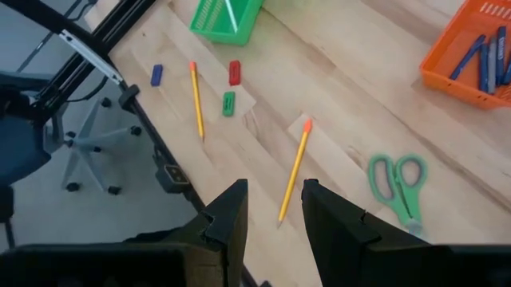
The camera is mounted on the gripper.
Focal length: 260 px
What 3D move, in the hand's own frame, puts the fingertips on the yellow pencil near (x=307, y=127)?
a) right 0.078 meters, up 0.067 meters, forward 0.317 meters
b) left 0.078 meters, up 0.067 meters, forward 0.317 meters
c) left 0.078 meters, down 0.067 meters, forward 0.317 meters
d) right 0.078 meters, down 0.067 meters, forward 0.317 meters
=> d
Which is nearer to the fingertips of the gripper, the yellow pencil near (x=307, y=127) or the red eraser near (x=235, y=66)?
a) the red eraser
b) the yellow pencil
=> b
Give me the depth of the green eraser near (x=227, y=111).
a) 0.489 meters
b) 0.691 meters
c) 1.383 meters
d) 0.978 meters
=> a
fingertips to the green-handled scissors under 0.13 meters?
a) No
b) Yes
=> a
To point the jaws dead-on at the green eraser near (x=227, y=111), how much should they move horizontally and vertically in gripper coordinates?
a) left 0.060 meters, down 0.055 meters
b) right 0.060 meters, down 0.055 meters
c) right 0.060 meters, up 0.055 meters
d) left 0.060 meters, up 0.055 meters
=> a
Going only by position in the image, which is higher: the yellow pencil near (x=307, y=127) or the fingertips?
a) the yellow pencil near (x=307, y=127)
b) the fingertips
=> a
